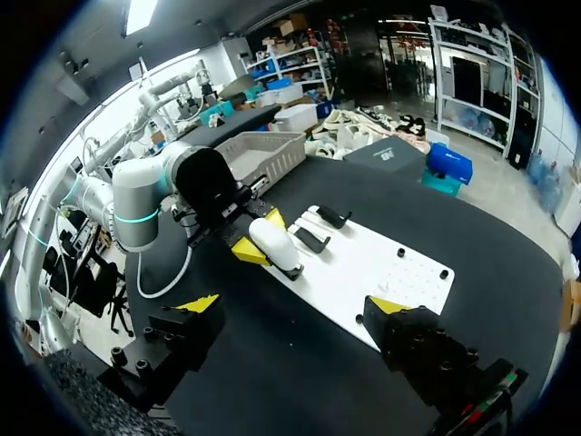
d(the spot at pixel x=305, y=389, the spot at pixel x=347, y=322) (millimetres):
110
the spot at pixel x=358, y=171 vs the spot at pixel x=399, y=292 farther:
spot at pixel x=358, y=171
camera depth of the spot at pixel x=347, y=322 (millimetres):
226
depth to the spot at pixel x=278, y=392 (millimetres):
186
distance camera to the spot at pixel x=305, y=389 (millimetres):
183
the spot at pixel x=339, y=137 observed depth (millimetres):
896
